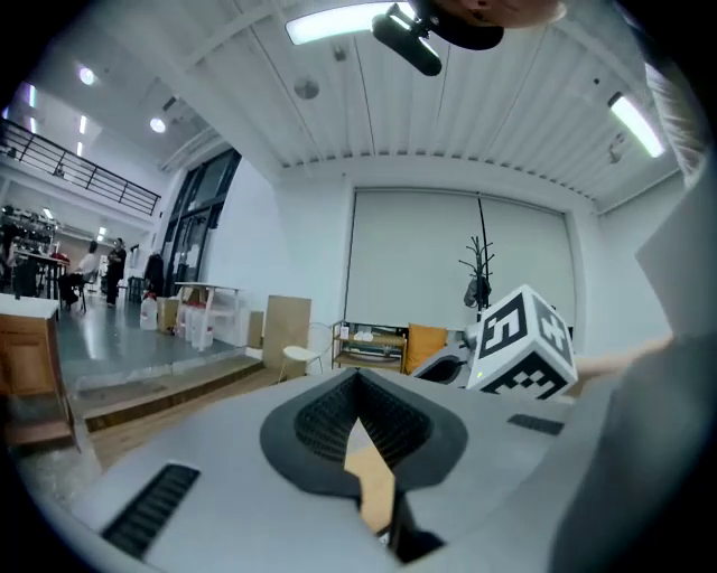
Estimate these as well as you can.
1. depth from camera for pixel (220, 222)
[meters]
around 2.447 m
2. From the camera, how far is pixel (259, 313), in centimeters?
around 205.1 cm
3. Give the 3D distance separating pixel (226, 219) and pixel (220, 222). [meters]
around 0.184 m
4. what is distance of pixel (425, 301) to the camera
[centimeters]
around 190.5 cm
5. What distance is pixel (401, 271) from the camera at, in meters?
around 1.998 m
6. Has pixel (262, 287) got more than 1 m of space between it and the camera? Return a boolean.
true
